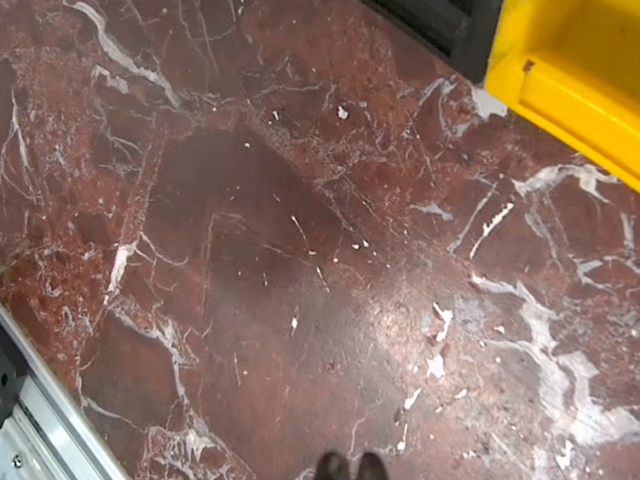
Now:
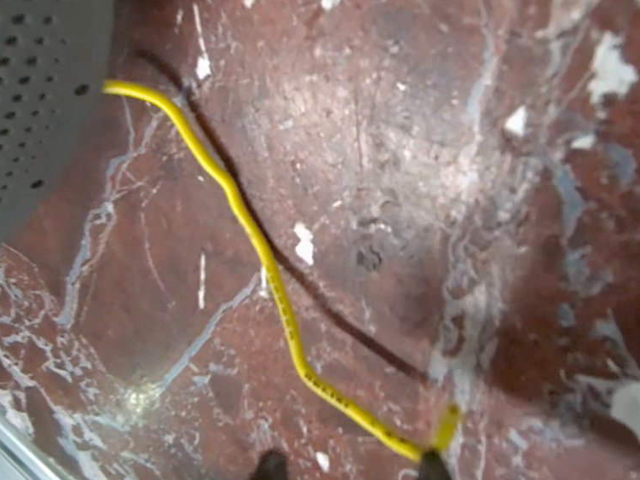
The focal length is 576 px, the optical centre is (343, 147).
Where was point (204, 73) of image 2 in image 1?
[400, 448]
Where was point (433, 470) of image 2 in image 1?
on the gripper
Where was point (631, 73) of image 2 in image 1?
out of view
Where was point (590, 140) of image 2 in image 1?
out of view
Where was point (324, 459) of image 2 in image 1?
out of view
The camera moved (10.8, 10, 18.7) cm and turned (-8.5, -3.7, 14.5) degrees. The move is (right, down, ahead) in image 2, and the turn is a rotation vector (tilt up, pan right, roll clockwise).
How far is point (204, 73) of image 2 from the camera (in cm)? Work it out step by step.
Same point in image 1: (400, 448)
Lens distortion: small, but non-square pixels can throw off triangulation
Depth by eye ≈ 12.2 cm
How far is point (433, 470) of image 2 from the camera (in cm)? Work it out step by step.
Same point in image 1: it moves with the camera, so can't triangulate
Depth by eye ≈ 8.6 cm
